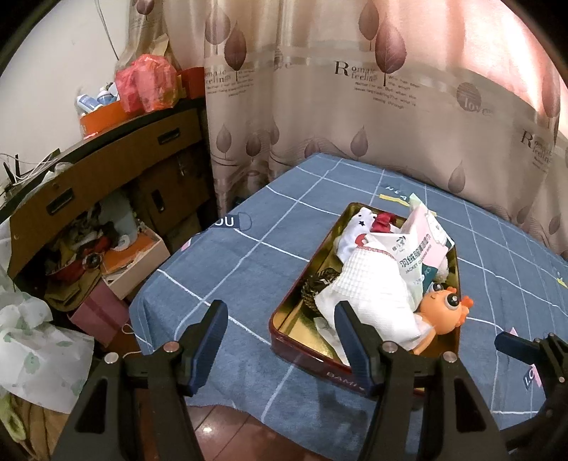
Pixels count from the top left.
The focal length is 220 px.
(1) pixel (399, 177) or pixel (422, 351) nearer to camera
Solution: pixel (422, 351)
(2) How far back from the lens is pixel (382, 96) in centimetres? Round it.
Solution: 39 centimeters
(3) Which is the more distant of pixel (290, 426) and pixel (467, 228)?
Solution: pixel (467, 228)
